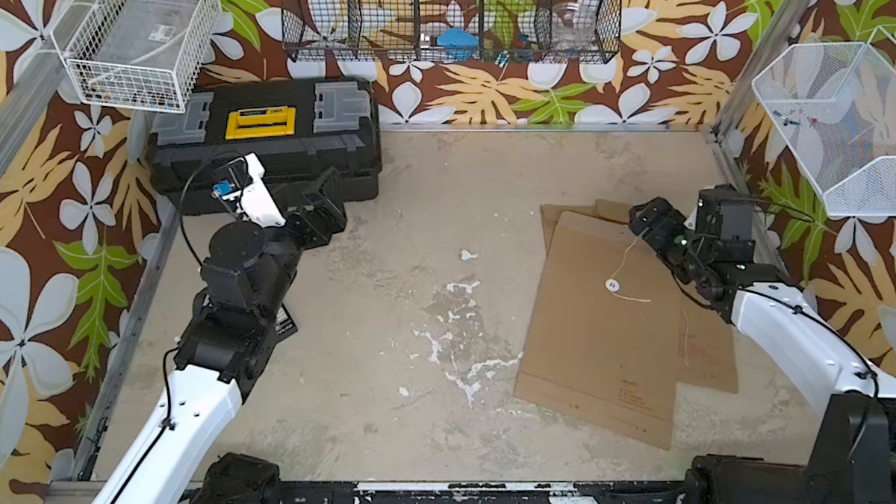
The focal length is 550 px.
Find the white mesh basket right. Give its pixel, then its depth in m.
(837, 104), 0.905 m
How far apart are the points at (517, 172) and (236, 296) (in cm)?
73.5
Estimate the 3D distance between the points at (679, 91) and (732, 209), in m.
0.61
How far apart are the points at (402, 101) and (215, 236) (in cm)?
72.5
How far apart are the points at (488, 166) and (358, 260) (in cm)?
34.7
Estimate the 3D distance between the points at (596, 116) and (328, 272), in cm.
69.3
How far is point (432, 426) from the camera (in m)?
0.84
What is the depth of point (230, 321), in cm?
58.7
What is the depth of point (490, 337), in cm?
92.6
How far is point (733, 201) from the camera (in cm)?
67.2
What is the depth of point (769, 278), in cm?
61.9
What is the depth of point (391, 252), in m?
1.04
